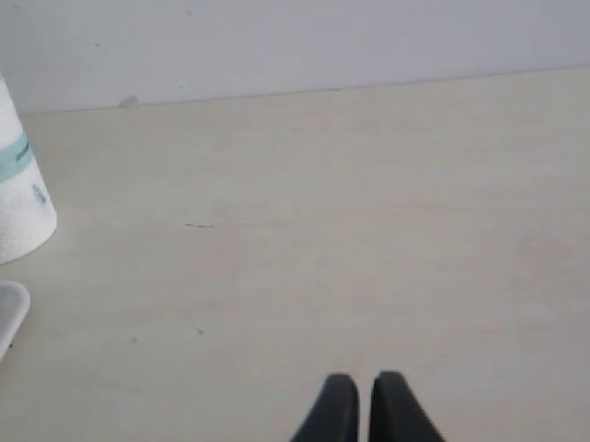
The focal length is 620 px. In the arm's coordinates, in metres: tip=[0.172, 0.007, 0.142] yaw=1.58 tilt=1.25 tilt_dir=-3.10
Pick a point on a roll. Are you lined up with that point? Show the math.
Roll: pixel (0, 190)
Spot straight below the gripper: below the picture
Offset right in the picture ≈ -0.258 m
Offset up in the picture ≈ 0.283 m
Picture right, in the arm's axes = (cos(yaw), sin(yaw)) = (cos(1.58), sin(1.58)) = (-0.009, 1.000)
Picture up, in the arm's axes = (-sin(yaw), cos(yaw)) = (-1.000, -0.009)
Move = offset right × picture right + offset up × picture up = -0.258 × (-0.009, 1.000) + 0.283 × (-1.000, -0.009) = (-0.281, -0.261) m
Target = tip + move = (0.172, 0.007) + (-0.281, -0.261) = (-0.109, -0.254) m
Length of the move = √((-0.281)² + (-0.261)²) = 0.384 m
Lined up (within 0.02 m)? 0.384 ≥ 0.02, so no
